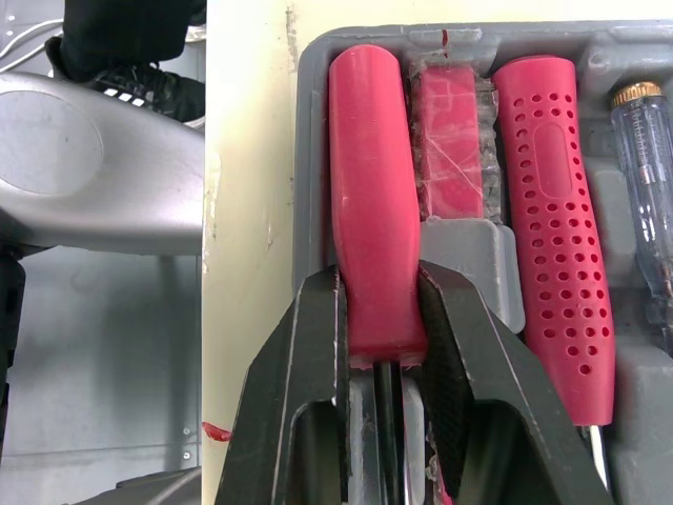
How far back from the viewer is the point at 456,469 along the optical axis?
64 mm

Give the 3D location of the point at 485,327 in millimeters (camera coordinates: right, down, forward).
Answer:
(24, 12, 68)

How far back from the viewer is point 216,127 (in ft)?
0.442

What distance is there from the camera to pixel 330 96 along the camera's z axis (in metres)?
0.110

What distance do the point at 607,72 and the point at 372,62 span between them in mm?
65

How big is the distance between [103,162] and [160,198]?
1.40 inches

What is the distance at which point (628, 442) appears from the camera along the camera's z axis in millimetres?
95

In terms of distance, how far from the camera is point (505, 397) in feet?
0.189

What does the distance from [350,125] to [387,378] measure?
0.194 feet

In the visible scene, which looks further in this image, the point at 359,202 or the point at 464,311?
the point at 359,202

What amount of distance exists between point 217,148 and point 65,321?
0.836m

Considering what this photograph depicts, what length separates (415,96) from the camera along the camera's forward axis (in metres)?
0.114

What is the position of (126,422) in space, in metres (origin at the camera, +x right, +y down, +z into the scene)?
(-0.388, 0.310, 0.747)

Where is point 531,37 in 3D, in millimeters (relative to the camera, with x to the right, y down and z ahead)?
(53, -59, 112)

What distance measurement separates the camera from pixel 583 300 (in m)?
0.098

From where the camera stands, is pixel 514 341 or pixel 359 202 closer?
pixel 514 341

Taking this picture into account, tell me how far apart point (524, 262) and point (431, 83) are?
0.054 metres

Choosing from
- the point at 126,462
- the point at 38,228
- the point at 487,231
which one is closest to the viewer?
the point at 487,231

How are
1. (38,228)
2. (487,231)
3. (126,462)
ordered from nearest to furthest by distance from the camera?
(487,231), (38,228), (126,462)

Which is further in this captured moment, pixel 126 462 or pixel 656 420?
pixel 126 462

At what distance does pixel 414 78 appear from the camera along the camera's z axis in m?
0.115

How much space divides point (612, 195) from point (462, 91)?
0.162 feet

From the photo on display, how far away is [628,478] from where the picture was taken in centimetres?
9.3
